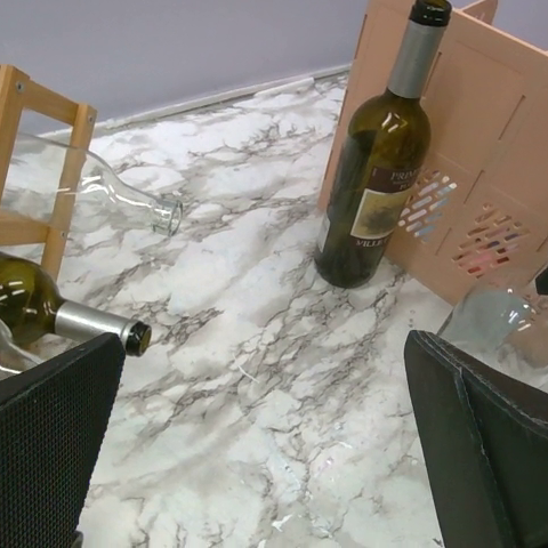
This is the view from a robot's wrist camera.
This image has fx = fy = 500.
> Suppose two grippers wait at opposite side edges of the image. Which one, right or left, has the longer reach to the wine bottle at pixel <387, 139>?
left
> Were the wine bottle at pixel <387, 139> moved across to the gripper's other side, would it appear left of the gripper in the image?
yes
